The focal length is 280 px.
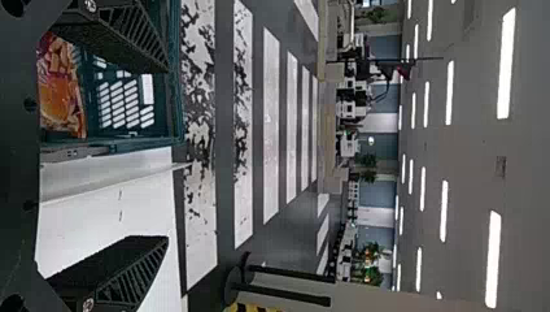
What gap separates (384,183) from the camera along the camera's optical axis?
1319.8 centimetres

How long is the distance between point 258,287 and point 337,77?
523.9cm

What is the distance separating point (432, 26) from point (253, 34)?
643.1 cm

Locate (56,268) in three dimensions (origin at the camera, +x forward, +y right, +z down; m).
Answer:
(0.384, -0.302, 0.157)

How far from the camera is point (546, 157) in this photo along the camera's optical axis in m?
2.54

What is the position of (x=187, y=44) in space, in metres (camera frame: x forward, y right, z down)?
(1.829, -0.573, -0.717)

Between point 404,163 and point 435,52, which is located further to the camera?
point 404,163

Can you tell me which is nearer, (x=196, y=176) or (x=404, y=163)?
(x=196, y=176)

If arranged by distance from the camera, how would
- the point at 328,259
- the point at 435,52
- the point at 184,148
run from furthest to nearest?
the point at 328,259 > the point at 435,52 > the point at 184,148

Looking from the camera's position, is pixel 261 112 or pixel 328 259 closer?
pixel 261 112

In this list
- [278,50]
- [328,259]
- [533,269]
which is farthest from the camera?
[328,259]

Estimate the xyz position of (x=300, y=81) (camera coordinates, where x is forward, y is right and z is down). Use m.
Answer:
(4.754, 0.424, -1.240)

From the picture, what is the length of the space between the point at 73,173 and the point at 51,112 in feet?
0.36

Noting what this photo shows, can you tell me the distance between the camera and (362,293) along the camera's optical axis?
2677 mm

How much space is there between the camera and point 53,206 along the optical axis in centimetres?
37.8

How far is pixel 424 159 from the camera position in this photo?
306.69 inches

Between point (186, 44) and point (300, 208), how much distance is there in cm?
374.8

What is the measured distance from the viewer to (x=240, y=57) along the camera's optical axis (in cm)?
257.2

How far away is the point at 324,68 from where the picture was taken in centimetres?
629.7

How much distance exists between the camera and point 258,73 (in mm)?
3009

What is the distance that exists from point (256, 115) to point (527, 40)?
293.6 centimetres

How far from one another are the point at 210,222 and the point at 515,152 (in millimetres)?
3318

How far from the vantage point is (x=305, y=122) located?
5.20 metres
